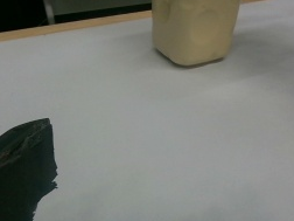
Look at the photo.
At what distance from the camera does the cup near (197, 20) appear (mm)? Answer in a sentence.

The camera is separated from the cup near (197, 20) by 270 millimeters.

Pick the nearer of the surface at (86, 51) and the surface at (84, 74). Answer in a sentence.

Of the surface at (86, 51) and the surface at (84, 74), the one in front from the camera's view is the surface at (84, 74).

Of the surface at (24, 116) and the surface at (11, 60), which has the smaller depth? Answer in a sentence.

Out of the surface at (24, 116) and the surface at (11, 60), closest to the camera is the surface at (24, 116).

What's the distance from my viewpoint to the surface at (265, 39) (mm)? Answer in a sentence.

The distance between the camera and the surface at (265, 39) comes out to 385 millimeters.

